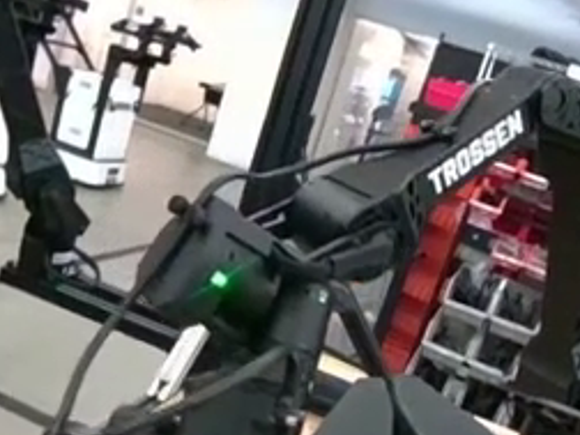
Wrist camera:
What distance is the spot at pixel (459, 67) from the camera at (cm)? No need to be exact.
338 centimeters
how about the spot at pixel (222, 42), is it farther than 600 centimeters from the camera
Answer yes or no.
no
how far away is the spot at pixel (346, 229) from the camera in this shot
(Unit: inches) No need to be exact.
18 inches
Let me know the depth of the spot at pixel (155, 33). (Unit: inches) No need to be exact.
142 inches
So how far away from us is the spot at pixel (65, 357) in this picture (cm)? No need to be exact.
225 centimeters
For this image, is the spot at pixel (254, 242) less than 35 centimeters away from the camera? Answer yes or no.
no
